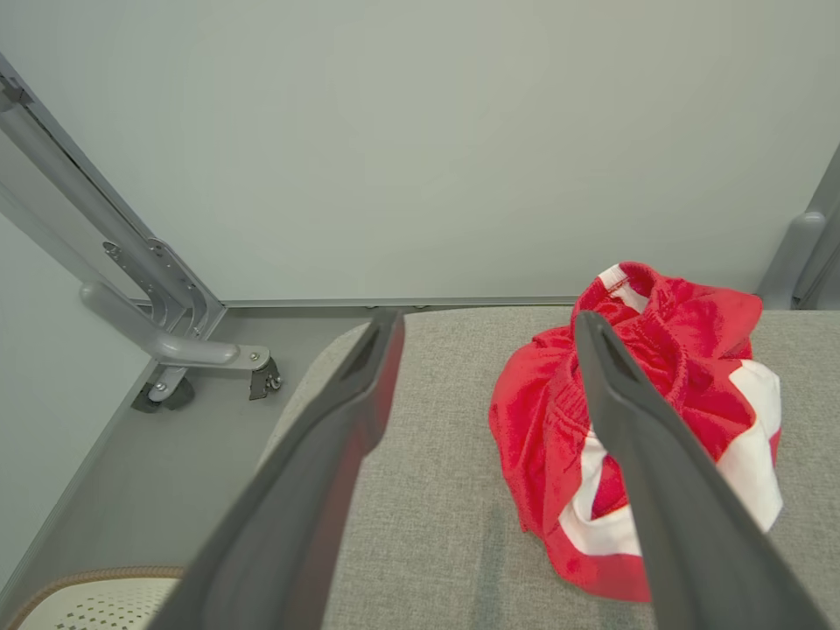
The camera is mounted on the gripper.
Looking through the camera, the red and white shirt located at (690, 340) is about 25.8 centimeters away.
